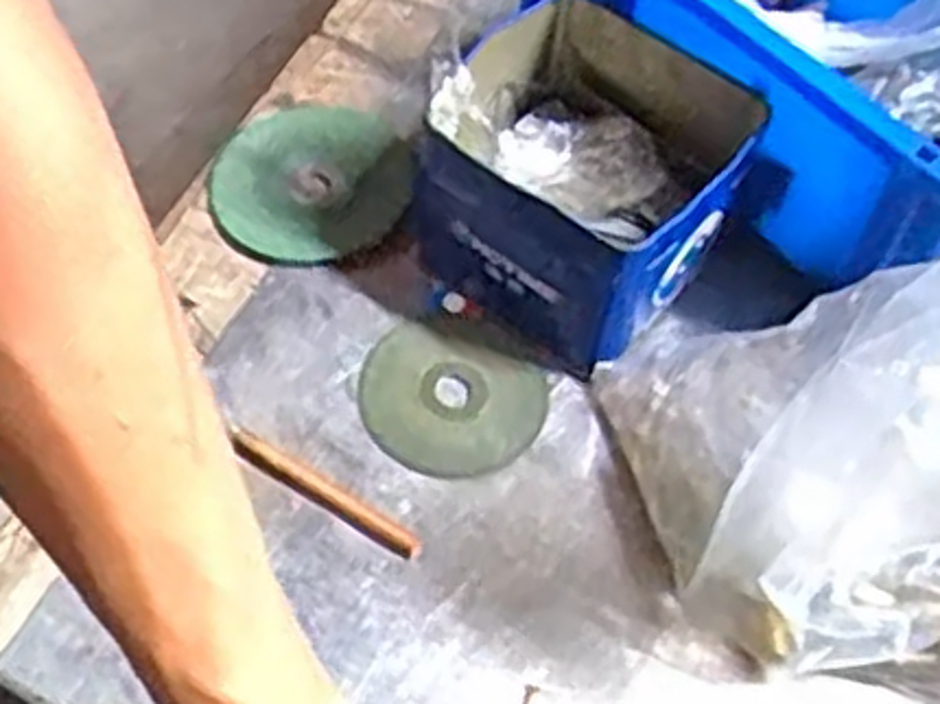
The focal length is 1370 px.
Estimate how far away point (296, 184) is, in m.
0.656
